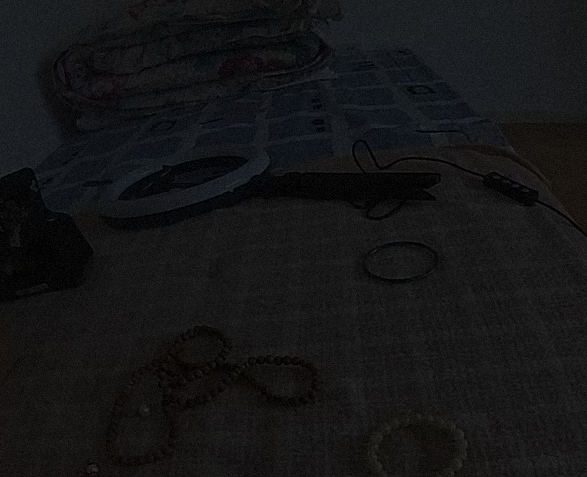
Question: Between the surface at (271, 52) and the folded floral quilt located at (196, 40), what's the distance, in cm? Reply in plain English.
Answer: The surface at (271, 52) and the folded floral quilt located at (196, 40) are 19.1cm apart.

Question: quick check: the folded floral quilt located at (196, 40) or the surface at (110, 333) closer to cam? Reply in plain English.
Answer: Comparing the folded floral quilt located at (196, 40) with the surface at (110, 333), the nearer to the camera is the surface at (110, 333).

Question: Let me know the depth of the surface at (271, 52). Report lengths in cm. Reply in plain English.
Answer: The surface at (271, 52) has a depth from the camera of 121.8cm.

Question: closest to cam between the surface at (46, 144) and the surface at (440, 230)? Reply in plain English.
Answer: Of the surface at (46, 144) and the surface at (440, 230), nearest the camera position is the surface at (440, 230).

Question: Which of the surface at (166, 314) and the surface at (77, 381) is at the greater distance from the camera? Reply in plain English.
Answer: Of the surface at (166, 314) and the surface at (77, 381), the camera is farther from the surface at (166, 314).

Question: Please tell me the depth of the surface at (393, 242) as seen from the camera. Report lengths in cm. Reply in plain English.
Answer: Relative to the camera, the surface at (393, 242) sits at a depth of 48.9cm.

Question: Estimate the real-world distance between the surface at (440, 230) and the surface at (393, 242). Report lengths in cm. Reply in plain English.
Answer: The segment joining the surface at (440, 230) and the surface at (393, 242) has a length of 5.4cm.

